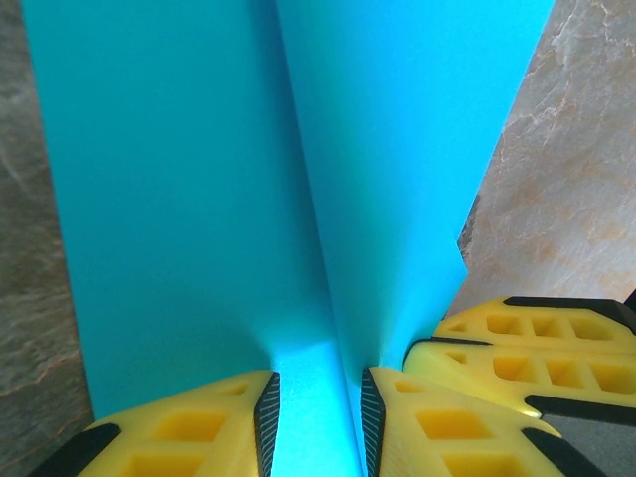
**Give an estimate of the distance between point (341,333) and the paper plane @ (180,199). Use mm.**
Looks like 54 millimetres.

**How far off is the paper plane @ (180,199) from whoever took this picture in mm?**
57 millimetres.

**Find the distance between point (27,94) and the camera. Use mm.**
42 millimetres or so.

**What is the distance between the camera and point (230,342) in mm?**
It's 76 millimetres away.

**Which of point (393,21) or point (584,90) is the shorter distance from the camera?**
Point (393,21), it seems.

